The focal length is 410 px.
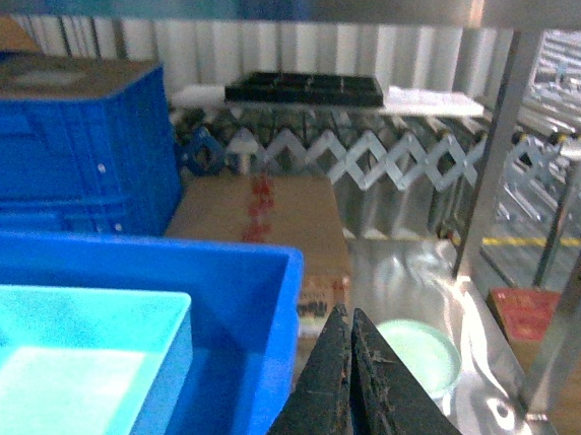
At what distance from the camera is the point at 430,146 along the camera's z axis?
3.598ft

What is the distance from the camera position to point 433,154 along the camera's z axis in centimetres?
108.6

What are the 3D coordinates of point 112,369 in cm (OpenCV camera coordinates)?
(-22.7, 19.5, 52.5)

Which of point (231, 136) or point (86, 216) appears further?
point (231, 136)

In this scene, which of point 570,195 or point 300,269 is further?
point 570,195

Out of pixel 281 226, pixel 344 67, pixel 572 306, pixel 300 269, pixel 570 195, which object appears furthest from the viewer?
pixel 344 67

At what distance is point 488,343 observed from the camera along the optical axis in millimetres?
815

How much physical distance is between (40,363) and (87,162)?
11.54 inches

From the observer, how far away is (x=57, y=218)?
0.66m

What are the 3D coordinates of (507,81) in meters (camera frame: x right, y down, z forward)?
(0.421, -0.265, 0.781)

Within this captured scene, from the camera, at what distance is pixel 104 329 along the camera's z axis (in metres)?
0.53

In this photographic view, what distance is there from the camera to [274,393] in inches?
12.01

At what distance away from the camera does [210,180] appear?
1070 millimetres

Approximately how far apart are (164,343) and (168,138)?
0.55m

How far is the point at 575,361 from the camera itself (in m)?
0.61

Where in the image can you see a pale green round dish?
(418,354)

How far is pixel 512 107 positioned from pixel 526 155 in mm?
391

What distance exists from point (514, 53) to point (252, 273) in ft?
2.17
